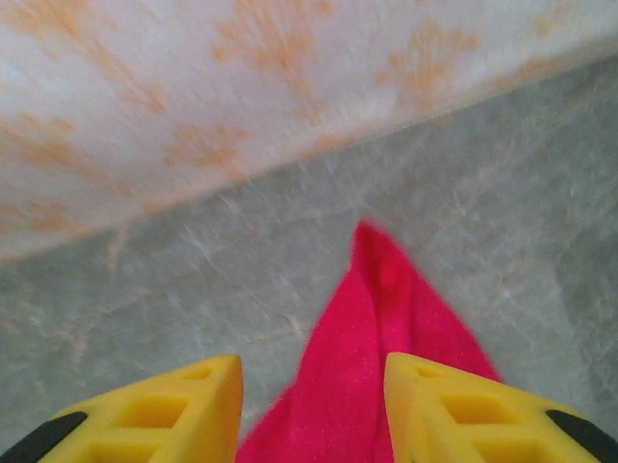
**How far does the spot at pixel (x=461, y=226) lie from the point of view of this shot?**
Its depth is about 22.2 centimeters.

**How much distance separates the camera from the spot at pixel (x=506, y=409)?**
About 6.5 centimeters from the camera.

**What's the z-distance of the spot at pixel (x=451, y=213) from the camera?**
Depth: 22.6 centimeters.

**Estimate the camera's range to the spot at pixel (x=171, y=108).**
Approximately 20.1 centimeters.

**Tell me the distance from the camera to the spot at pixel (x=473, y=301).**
The spot at pixel (x=473, y=301) sits about 21.0 centimeters away.

